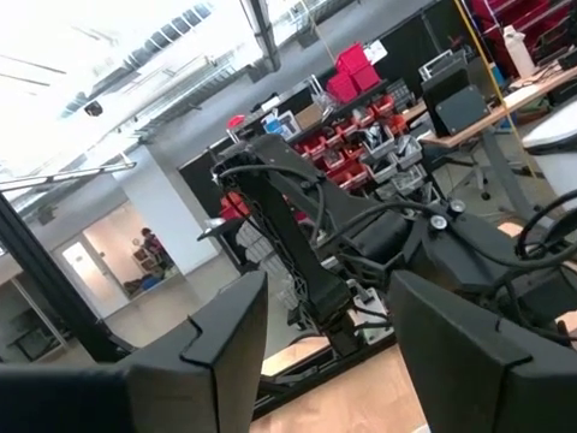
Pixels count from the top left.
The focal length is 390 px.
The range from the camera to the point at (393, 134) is 2.2 meters.
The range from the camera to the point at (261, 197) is 0.6 meters.
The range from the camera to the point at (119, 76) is 3.9 meters.
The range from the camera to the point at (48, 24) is 3.1 meters.
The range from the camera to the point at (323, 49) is 4.8 meters.
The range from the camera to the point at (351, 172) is 2.2 meters.
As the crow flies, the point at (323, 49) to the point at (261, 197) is 4.7 meters.
